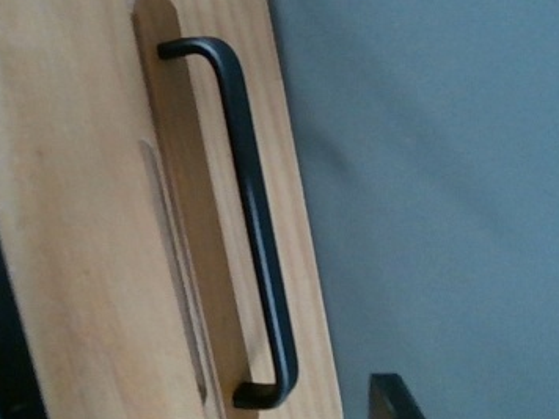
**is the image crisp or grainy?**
grainy

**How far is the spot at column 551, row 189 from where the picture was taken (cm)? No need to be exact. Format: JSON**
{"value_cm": 34}

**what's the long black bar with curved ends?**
a pull handle

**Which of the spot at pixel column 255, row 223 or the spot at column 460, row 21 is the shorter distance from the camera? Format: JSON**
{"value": "spot at pixel column 255, row 223"}

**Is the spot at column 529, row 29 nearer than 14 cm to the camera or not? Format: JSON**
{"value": false}

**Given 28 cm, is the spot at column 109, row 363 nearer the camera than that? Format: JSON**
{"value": true}

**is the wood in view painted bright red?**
No, it's a light natural wood tone with visible grain.

